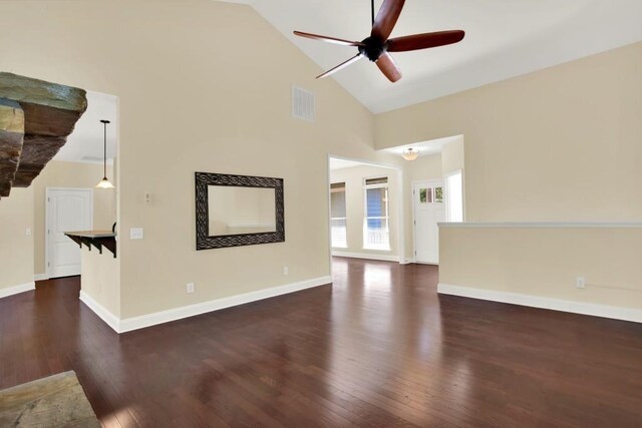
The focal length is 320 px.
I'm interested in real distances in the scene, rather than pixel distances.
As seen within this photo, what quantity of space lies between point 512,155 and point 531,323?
2749 millimetres

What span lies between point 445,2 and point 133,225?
15.5 ft

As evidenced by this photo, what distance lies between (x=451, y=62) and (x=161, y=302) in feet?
18.2

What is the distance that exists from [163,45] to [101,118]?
180cm

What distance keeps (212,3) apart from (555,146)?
537cm

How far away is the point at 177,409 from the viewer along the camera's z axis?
217cm

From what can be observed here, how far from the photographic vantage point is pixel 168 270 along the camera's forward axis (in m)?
4.01

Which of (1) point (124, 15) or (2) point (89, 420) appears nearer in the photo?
(2) point (89, 420)

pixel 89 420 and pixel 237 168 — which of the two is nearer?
pixel 89 420

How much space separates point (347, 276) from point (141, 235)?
411cm

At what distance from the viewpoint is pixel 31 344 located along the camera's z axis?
3361 millimetres

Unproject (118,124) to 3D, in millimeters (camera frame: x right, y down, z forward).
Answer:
(-2296, -1014, 3668)

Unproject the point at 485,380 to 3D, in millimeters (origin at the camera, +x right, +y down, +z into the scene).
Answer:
(1249, 1268, 2459)

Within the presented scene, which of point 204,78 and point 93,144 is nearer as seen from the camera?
point 204,78

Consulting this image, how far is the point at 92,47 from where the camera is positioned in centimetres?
348

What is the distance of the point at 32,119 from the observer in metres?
0.69

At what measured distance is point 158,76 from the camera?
3.95 meters

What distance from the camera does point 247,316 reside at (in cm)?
414

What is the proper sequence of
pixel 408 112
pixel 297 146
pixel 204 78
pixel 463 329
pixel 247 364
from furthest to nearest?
pixel 408 112 → pixel 297 146 → pixel 204 78 → pixel 463 329 → pixel 247 364

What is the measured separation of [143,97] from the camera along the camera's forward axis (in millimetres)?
3826

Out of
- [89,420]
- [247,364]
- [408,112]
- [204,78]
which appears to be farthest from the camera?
[408,112]

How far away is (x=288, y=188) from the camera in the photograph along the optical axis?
5367 mm

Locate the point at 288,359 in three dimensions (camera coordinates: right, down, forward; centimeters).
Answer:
(-29, 130, 288)
